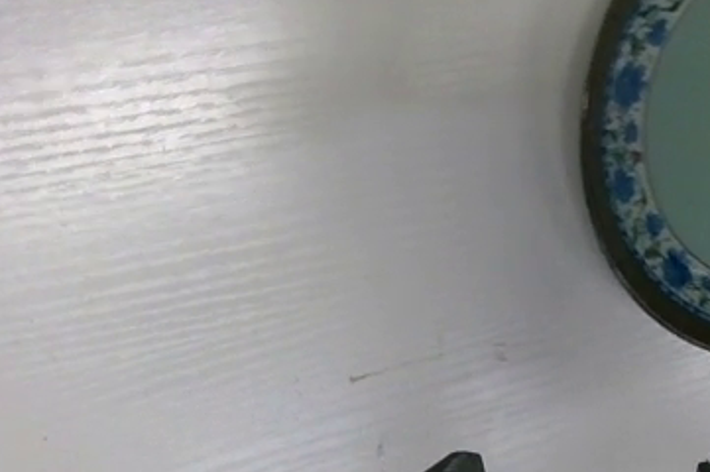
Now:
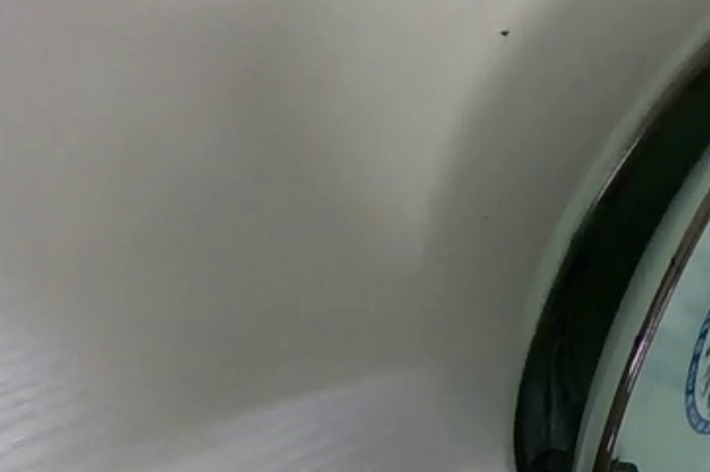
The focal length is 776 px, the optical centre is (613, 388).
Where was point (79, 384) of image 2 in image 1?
[375, 137]
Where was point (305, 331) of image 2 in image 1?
[496, 139]
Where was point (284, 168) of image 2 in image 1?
[497, 31]
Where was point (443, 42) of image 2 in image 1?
out of view
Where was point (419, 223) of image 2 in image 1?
[571, 82]
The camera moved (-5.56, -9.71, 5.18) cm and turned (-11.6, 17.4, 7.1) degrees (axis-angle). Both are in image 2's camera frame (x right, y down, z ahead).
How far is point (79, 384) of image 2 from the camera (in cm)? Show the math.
Same point in image 1: (375, 137)
Lens distortion: too large to triangulate
Estimated depth: about 11.7 cm
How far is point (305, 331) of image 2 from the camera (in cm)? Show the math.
Same point in image 1: (496, 139)
Lens distortion: small
Corrected for the turn = (496, 139) rotated by (11.6, -17.4, -7.1) degrees = (160, -54)
Disparity in y = -54 - 331 = -385 px
Pixels from centre = -54 - 388 = -442 px
Depth = (focal length * move down - pixels from centre * move ahead) / disparity = (776 * (-9.71) - (-442) * 5.18) / (-385) = (-7534.96 - (-2289.56)) / (-385) = -5245.4 / (-385) = 13.6 cm
